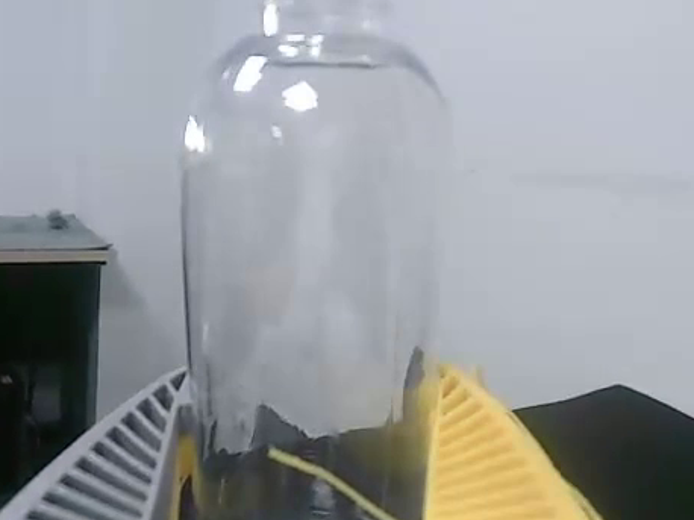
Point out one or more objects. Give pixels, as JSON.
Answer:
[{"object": "bottle", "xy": [315, 284]}]

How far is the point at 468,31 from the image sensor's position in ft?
2.254

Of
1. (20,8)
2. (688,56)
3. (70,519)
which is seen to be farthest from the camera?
(20,8)

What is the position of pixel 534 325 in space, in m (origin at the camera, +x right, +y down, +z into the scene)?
(0.169, 0.059, 0.638)

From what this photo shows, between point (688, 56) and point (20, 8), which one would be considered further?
point (20, 8)

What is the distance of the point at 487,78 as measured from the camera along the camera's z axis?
67.1 centimetres

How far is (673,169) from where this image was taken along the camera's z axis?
1.755 ft

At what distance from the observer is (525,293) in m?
0.645

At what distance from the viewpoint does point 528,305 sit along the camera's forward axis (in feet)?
2.106

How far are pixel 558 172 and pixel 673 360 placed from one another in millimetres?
180

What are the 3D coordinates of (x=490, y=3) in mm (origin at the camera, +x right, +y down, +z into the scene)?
(135, -243, 667)

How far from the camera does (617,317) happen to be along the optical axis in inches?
22.53

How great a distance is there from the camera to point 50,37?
148.1cm

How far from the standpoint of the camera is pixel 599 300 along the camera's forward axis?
0.585 meters

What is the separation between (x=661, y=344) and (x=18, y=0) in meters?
1.461

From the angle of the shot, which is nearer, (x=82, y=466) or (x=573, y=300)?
(x=82, y=466)

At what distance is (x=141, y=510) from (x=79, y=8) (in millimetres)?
1593

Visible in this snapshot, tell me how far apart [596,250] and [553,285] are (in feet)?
0.169
